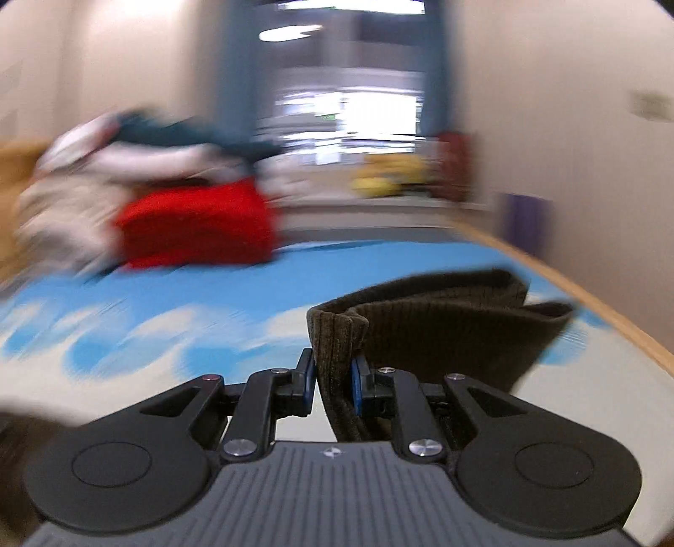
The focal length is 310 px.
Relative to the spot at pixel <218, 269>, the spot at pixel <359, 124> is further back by 116.1 centimetres.
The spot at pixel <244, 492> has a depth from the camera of 4.4 centimetres.
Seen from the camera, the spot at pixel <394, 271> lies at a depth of 93.3 centimetres.
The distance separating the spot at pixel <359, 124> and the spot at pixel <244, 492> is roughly 241.7 centimetres.
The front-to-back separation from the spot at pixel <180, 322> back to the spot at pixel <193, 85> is 66.9 centimetres.
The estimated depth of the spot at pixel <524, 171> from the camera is 127.2 centimetres.
